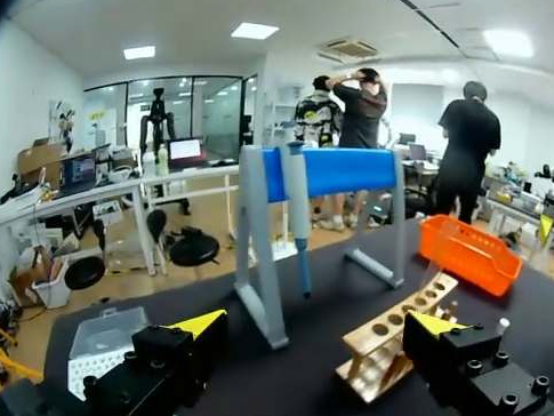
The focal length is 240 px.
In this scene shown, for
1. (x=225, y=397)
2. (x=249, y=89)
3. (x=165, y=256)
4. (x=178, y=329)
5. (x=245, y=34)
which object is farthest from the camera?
(x=249, y=89)

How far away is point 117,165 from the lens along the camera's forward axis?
3247 mm

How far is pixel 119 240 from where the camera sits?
7.459 feet

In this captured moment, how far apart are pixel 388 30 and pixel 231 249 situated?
3.437 m

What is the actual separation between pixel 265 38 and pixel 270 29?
48.6 cm

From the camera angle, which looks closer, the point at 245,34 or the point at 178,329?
the point at 178,329

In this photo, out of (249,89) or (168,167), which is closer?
(168,167)

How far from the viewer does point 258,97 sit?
4738 millimetres

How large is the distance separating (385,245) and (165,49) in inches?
192.12

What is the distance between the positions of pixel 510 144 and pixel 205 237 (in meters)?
5.266

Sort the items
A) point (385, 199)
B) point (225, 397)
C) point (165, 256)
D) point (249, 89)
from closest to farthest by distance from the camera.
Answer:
point (225, 397)
point (165, 256)
point (385, 199)
point (249, 89)

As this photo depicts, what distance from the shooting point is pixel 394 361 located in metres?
0.218

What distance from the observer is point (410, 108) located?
4929mm

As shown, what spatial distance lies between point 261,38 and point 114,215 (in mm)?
3426

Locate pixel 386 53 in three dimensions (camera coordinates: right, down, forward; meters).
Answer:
(1.823, -2.856, 3.393)

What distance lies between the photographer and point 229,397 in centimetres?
23.5

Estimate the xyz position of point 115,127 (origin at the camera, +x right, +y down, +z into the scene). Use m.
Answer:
(-3.745, -1.871, 4.440)

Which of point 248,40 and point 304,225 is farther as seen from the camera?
point 248,40

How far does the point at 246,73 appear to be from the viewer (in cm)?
522.5

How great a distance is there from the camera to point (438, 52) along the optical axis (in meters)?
2.622

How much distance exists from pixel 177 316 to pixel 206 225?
2.383 metres

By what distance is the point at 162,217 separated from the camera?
1.386m

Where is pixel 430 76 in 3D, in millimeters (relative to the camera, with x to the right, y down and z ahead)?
(3009, -2851, 3747)
